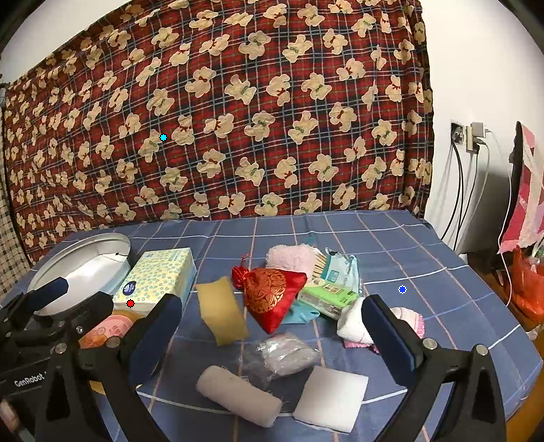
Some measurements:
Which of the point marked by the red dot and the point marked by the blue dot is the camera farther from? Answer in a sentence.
Comparing how far the point marked by the red dot and the point marked by the blue dot are from the camera, the farther is the point marked by the blue dot.
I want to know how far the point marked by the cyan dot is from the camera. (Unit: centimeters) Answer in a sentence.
The depth of the point marked by the cyan dot is 45.6cm.
